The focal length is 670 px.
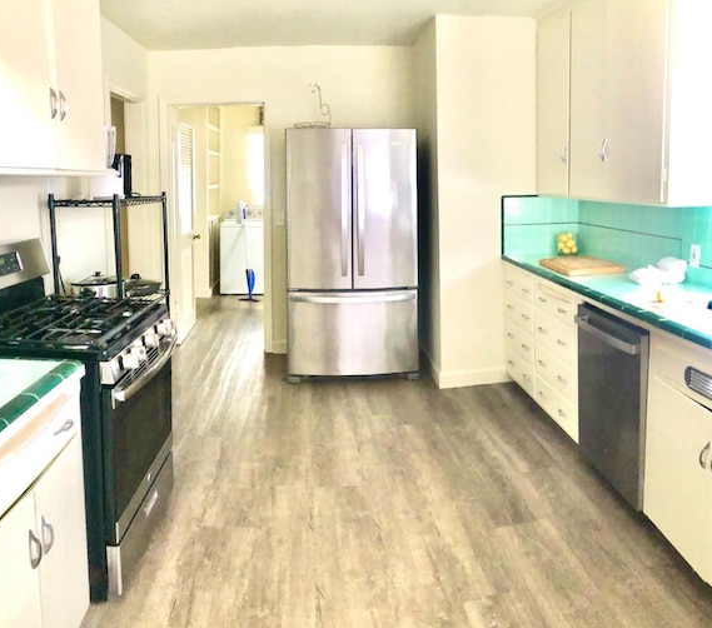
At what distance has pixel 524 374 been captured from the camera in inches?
160

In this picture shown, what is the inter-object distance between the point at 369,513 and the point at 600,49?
2480mm

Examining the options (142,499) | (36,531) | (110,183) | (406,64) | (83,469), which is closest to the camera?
(36,531)

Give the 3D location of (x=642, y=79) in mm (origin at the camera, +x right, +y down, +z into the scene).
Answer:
(1253, -1026, 2921)

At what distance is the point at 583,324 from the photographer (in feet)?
9.87

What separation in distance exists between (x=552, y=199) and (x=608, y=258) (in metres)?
0.64

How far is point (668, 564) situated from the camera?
2403 mm

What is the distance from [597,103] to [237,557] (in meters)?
2.71

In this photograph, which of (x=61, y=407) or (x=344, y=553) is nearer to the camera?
(x=61, y=407)

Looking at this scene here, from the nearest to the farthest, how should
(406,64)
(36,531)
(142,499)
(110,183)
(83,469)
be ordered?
(36,531), (83,469), (142,499), (110,183), (406,64)

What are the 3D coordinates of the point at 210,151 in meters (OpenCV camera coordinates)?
(-1.76, -1.97, 8.09)

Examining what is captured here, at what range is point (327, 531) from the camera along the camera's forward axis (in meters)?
2.69

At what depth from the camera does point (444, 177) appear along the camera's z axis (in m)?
4.28

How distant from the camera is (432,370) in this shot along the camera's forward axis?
185 inches

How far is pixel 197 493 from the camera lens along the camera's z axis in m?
3.00

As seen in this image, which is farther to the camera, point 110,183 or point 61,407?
point 110,183

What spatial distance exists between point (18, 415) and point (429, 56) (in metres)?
3.69

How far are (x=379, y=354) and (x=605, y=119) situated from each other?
6.76 ft

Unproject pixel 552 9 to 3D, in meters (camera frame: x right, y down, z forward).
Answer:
(1.15, -1.79, 3.90)

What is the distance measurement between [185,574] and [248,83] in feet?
12.4

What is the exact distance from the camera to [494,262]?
441cm

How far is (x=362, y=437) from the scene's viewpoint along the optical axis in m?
3.67

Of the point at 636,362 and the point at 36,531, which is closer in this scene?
the point at 36,531
